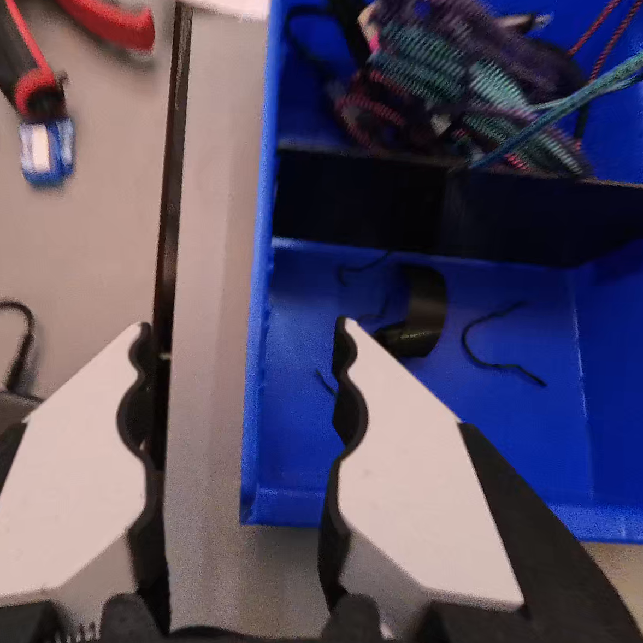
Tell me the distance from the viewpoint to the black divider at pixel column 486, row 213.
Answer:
approx. 0.237 meters
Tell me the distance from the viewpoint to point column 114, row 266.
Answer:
approx. 0.251 meters
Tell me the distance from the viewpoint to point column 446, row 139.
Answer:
approx. 0.247 meters
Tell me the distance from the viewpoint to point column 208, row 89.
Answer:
approx. 0.281 meters
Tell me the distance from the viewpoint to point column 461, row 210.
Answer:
approx. 0.232 meters
